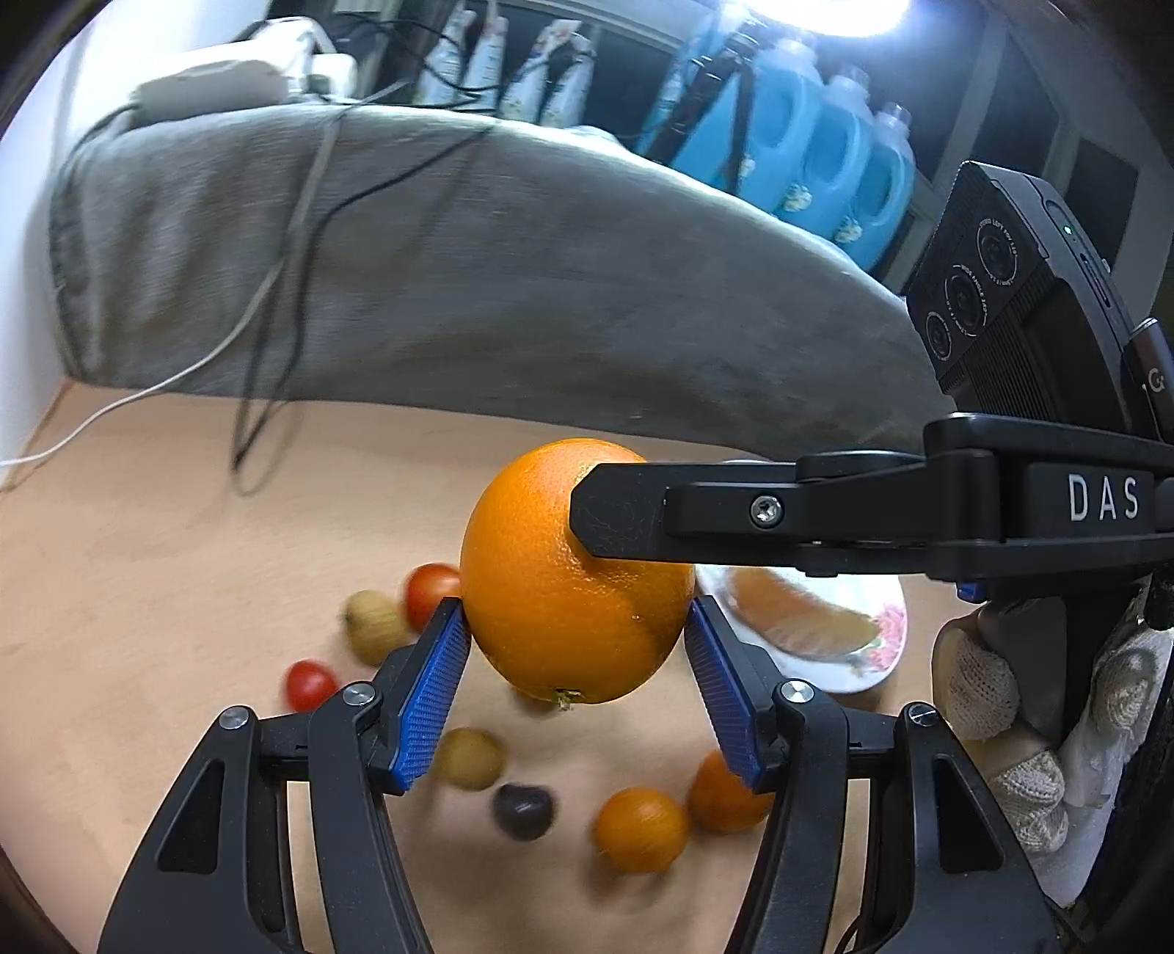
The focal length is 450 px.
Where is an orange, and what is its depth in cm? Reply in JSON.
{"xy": [577, 627], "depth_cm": 9.2}
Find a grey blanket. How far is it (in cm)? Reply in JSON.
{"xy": [540, 276], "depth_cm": 23.8}
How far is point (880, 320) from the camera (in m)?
0.294
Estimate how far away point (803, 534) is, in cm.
6.3
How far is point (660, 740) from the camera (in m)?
0.181
